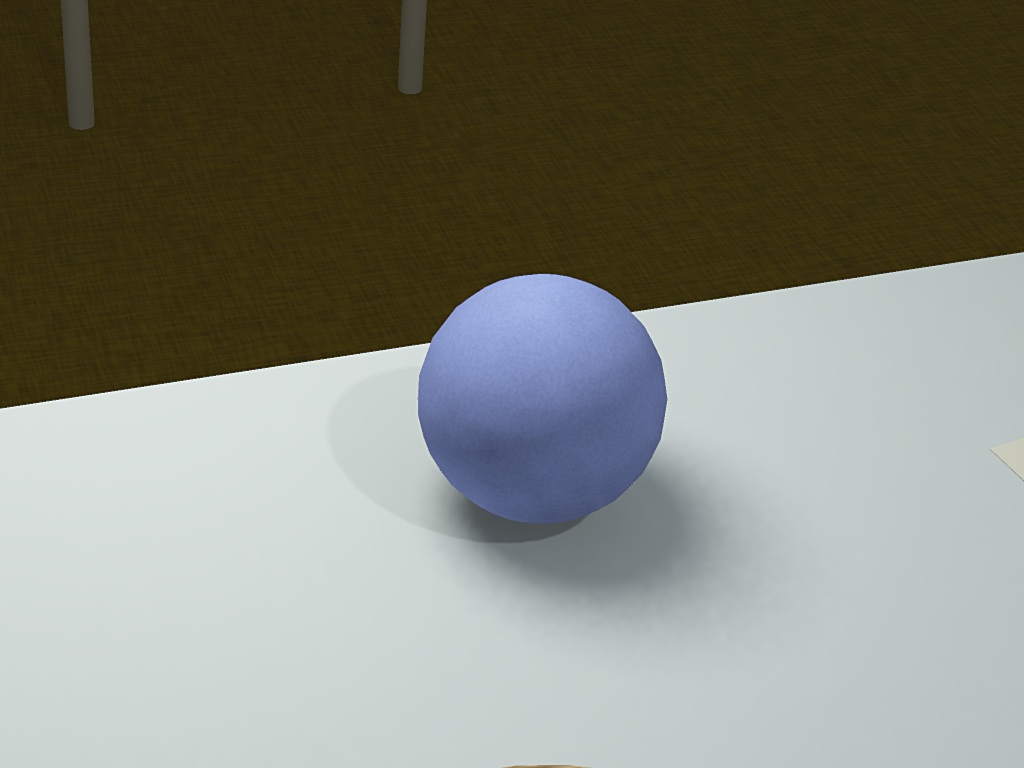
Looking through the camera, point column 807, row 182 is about 7.4 ft away.
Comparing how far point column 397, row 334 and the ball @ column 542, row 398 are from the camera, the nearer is the ball @ column 542, row 398.
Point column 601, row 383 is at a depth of 1.4 ft.
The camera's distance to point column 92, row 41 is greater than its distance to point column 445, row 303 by 1.2 ft.
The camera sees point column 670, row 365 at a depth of 1.7 ft.
